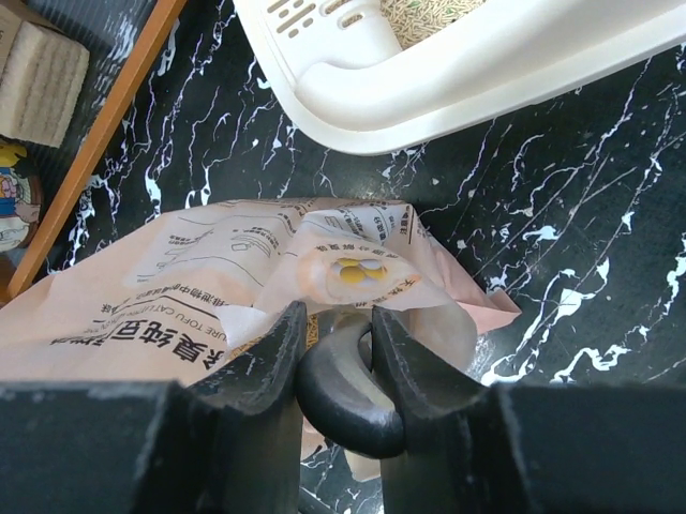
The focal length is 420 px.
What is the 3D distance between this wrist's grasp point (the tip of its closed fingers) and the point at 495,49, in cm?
13.1

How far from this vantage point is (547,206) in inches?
10.89

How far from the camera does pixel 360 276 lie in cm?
17.3

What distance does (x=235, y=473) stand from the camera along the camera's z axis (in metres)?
0.055

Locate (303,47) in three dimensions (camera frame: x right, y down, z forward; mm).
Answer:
(-24, -117, 229)

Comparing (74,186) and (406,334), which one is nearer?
(406,334)

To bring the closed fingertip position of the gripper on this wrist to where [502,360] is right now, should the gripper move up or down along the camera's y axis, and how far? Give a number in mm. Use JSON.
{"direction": "down", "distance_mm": 51}

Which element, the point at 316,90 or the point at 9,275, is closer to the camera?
the point at 316,90

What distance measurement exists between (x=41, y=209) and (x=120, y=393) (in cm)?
49.6

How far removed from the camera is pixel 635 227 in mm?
259

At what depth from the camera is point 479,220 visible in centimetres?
29.4

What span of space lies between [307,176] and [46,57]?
0.249 metres

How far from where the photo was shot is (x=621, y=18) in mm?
173

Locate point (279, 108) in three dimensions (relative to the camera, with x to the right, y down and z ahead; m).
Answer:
(-0.055, -0.125, 0.342)

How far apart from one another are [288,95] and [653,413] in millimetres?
246

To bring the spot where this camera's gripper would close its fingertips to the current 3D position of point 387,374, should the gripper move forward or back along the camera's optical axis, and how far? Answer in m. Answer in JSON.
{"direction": "back", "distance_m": 0.056}

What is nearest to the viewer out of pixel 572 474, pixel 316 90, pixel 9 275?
pixel 572 474

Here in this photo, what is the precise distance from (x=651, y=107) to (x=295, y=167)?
0.244m

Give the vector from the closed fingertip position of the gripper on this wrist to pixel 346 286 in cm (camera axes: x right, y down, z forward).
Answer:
(0.2, -0.9, 2.0)

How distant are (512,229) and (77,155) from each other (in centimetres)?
39.9

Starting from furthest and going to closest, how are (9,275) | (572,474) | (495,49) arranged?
(9,275) > (495,49) > (572,474)

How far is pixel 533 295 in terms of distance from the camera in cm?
28.5

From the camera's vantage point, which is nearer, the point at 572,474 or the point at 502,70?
the point at 572,474

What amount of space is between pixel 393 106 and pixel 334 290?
4.09 inches

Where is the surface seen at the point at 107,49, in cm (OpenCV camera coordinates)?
(-22.4, -19.8, 38.7)

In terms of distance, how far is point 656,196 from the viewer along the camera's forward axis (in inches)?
9.99

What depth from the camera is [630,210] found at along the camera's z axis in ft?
0.851
